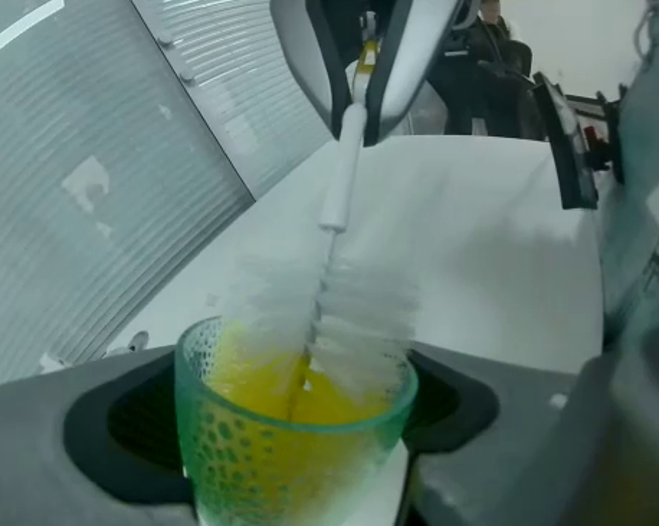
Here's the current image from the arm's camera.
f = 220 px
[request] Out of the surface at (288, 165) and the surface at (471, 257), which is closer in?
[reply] surface at (471, 257)
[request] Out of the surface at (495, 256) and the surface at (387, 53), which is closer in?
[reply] surface at (387, 53)
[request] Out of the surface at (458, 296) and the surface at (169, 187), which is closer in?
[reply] surface at (458, 296)
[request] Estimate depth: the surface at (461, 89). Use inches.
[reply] 33.8
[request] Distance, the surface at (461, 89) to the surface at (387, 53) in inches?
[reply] 52.0
